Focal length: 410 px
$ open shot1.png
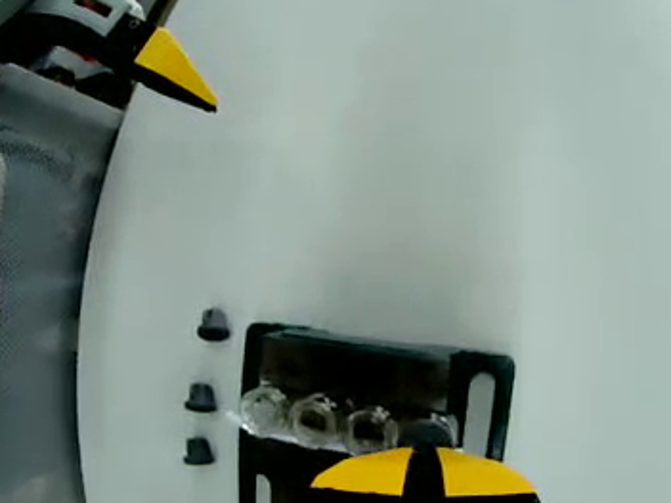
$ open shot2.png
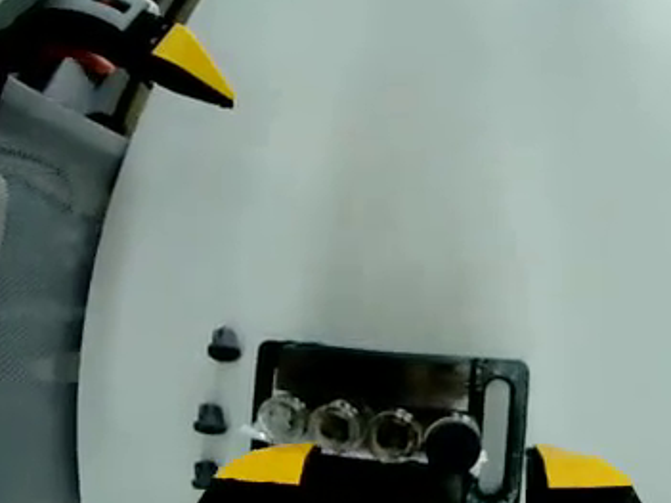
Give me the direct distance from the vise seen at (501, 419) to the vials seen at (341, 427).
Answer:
roughly 3.0 inches
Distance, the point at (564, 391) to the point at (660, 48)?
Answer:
roughly 9.8 inches
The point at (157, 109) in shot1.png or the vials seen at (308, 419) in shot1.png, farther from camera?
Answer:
the point at (157, 109) in shot1.png
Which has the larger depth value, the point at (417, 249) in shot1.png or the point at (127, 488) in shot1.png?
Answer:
the point at (127, 488) in shot1.png
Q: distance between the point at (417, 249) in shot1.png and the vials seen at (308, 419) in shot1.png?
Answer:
roughly 3.7 inches
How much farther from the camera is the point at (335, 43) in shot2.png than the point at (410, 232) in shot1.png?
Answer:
2.6 inches
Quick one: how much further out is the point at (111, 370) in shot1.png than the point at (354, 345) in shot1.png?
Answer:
roughly 3.4 inches
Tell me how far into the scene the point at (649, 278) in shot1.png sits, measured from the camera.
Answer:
roughly 6.0 inches
